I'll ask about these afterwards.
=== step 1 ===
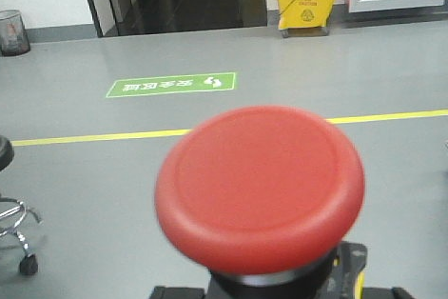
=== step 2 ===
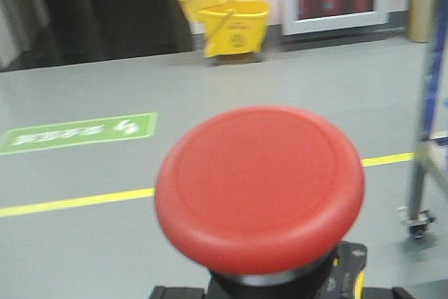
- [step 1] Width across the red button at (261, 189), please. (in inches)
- Around 1.6 in.
